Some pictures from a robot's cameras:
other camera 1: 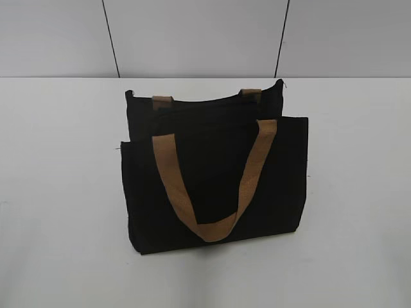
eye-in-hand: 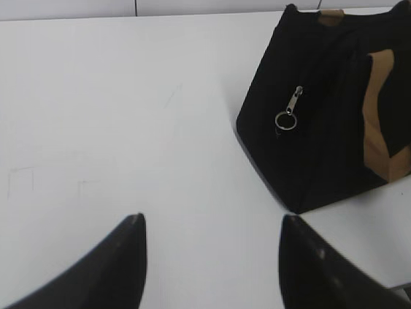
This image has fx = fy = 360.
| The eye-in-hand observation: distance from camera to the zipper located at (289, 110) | 13.5 inches. |
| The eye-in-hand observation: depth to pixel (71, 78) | 19.8 inches. |
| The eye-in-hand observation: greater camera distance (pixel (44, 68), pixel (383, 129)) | Pixel (44, 68). |
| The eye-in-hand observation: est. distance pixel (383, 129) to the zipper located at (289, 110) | 3.3 inches. |
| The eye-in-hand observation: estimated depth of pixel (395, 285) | 13.0 inches. |
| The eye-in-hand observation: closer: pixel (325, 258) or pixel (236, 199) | Pixel (325, 258). |
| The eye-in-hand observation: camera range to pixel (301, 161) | 13.6 inches. |
